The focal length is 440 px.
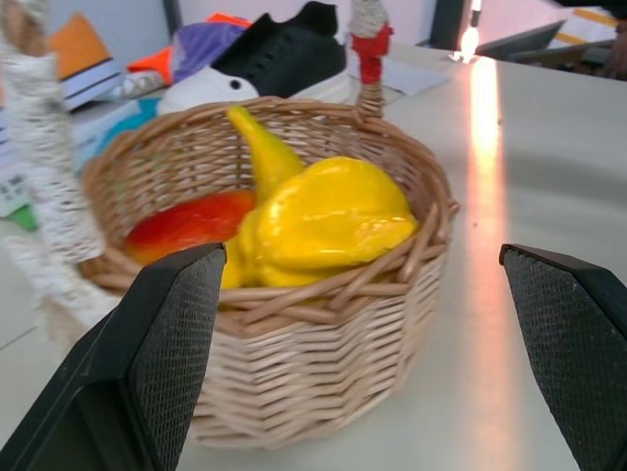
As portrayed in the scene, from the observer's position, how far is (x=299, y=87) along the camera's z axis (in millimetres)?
482

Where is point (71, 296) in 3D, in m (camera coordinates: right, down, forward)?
(-0.087, 0.022, 0.158)

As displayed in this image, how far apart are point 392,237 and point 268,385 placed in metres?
0.078

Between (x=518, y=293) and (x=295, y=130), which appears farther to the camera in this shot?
(x=295, y=130)

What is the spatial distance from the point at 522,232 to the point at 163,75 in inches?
19.70

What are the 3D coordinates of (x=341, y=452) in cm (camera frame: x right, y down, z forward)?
(1.3, 10.1, 20.2)

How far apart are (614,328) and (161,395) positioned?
70 mm

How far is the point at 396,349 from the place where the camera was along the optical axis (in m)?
0.199

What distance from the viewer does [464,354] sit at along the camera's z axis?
245mm

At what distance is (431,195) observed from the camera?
8.80 inches

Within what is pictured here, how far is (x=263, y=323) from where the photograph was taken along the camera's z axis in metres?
0.156

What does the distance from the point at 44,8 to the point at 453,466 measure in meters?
0.234

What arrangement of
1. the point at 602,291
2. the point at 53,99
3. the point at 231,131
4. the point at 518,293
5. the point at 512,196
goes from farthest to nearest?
1. the point at 512,196
2. the point at 231,131
3. the point at 53,99
4. the point at 518,293
5. the point at 602,291

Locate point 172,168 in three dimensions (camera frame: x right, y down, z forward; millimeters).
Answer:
(-93, -44, 288)

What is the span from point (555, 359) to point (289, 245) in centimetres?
10.8

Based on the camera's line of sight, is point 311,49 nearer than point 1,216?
No

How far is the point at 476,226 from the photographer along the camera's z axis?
1.145ft

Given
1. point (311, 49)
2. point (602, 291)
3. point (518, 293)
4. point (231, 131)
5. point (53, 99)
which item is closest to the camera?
point (602, 291)

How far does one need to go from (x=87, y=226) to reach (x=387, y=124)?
18.4 centimetres

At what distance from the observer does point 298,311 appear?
0.511 feet

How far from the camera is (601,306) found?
0.068 meters

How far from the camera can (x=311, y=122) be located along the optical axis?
0.971 feet

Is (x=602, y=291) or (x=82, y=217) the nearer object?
(x=602, y=291)
